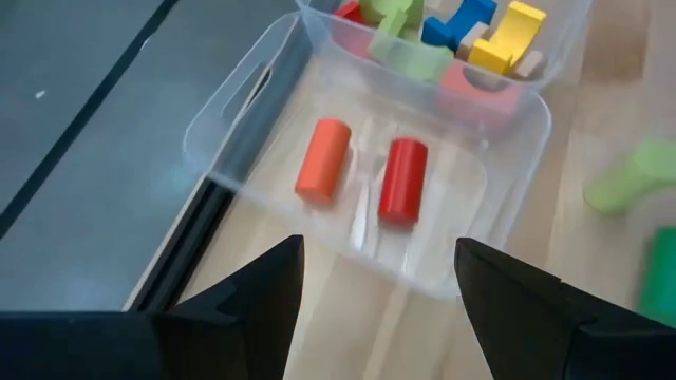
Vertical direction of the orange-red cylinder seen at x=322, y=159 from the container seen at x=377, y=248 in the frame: up
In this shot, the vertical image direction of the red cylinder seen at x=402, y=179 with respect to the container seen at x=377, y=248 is up.
